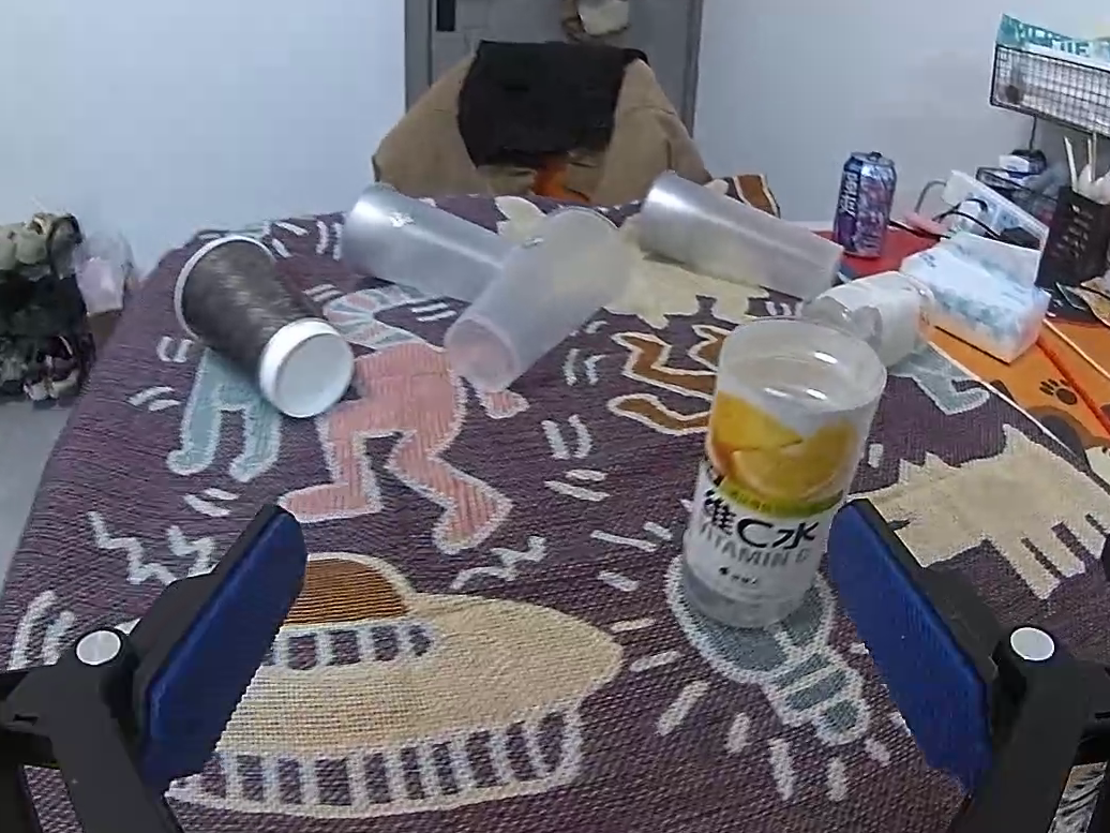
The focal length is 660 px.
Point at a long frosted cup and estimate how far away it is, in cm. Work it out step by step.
Position in the image: (736, 250)
Edge pixels: (723, 277), (752, 208)
Size in pixels = √((752 - 723)² + (277 - 208)²) = 75 px
True size ≈ 7.1 cm
Depth = focal length × true size / size in pixels = 660 × 7.1 / 75 = 62.5 cm
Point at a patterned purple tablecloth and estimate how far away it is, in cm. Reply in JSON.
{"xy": [458, 797], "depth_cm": 19.5}
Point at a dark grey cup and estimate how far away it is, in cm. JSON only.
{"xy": [259, 325], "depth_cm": 38.0}
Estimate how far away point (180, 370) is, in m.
0.42
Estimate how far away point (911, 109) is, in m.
1.15
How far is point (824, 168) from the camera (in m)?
1.46
